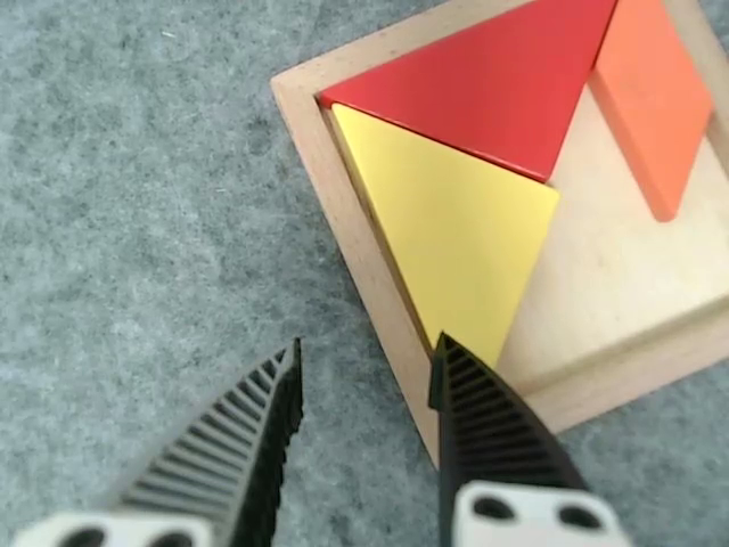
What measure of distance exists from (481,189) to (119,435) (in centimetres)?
11.7

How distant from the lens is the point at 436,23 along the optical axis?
140mm

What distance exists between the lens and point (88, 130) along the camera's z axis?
147mm

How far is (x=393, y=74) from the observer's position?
140 mm

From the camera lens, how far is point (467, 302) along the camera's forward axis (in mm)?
133

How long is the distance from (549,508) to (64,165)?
14.8 centimetres

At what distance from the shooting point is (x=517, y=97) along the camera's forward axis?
0.138 m

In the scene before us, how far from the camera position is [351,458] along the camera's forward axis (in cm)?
13.6

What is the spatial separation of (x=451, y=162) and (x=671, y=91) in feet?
0.197

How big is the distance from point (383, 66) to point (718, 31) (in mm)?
90

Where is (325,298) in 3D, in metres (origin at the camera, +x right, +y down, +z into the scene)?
(-0.010, 0.006, 0.139)

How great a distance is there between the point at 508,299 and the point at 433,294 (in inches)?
0.76

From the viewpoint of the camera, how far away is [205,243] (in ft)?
0.467

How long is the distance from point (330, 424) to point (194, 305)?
4.9 centimetres

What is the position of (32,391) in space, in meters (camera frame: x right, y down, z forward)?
(-0.090, 0.032, 0.142)

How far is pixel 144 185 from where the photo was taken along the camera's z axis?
144 mm

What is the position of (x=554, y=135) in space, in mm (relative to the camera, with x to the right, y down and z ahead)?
(51, -37, 136)

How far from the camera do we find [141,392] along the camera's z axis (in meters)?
0.140
